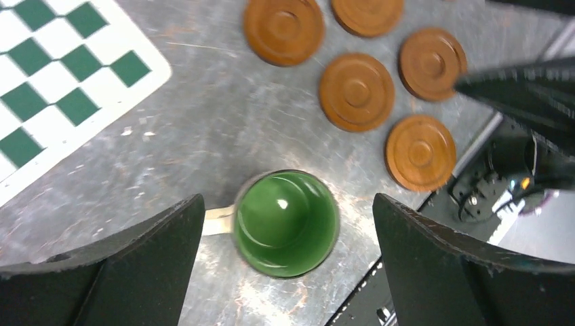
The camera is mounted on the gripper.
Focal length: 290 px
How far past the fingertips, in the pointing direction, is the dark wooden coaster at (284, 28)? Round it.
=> 12 in
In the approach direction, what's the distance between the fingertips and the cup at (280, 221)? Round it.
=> 4 in
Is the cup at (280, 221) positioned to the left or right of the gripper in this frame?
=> left
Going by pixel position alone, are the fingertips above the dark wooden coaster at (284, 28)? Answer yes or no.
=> no
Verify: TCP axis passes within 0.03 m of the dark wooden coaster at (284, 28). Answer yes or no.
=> no
